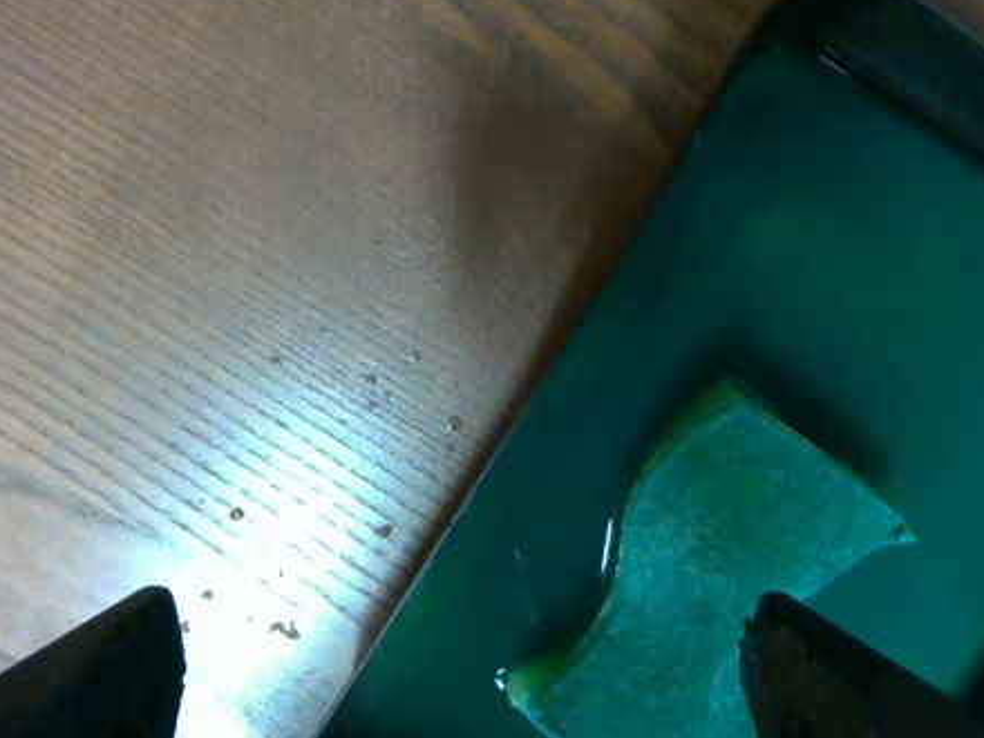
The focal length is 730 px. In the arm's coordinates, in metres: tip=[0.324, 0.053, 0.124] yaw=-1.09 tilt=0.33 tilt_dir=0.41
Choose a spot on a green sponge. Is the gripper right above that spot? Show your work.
Green sponge: at (727, 551)
Where the gripper would land: (451, 427)
Error right in the image ≈ 0.077 m
Error up in the image ≈ -0.029 m
Image right, in the arm's axes = (cos(yaw), sin(yaw)) = (cos(-1.09), sin(-1.09)) = (0.462, -0.887)
Image up, in the arm's axes = (-sin(yaw), cos(yaw)) = (0.887, 0.462)
Move = error right × image right + error up × image up = 0.077 × (0.462, -0.887) + (-0.029) × (0.887, 0.462) = (0.010, -0.082) m
Target = tip + move = (0.324, 0.053) + (0.010, -0.082) = (0.334, -0.029) m
Length of the move = √(0.010² + (-0.082)²) = 0.083 m
Lined up (within 0.02 m)? 0.083 ≥ 0.02, so no
